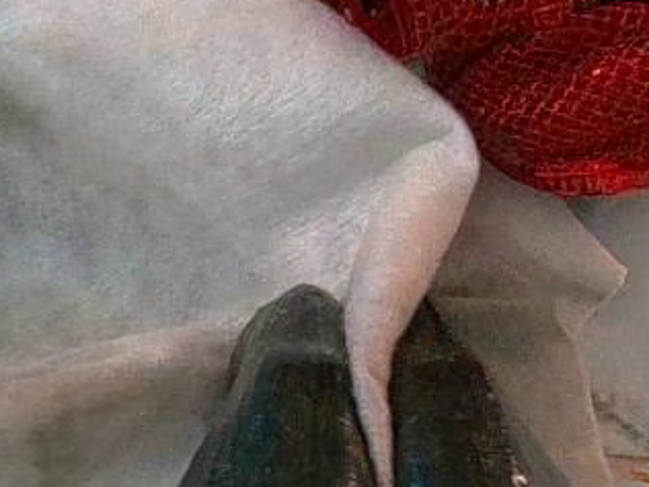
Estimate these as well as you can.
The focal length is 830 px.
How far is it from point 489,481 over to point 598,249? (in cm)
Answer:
A straight line from point 489,481 to point 598,249 would be 5.5 centimeters long.
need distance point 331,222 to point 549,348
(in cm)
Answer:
The distance of point 331,222 from point 549,348 is about 3.2 centimeters.
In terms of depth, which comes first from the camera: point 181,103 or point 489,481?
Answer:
Between point 489,481 and point 181,103, the nearer to the camera turns out to be point 489,481.
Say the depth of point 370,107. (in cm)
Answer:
Point 370,107 sits 10.3 centimeters from the camera.
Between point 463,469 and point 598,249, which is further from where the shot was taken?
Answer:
Comparing point 598,249 with point 463,469, the object at greater depth is point 598,249.
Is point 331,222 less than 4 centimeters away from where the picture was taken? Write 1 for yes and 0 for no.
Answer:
0
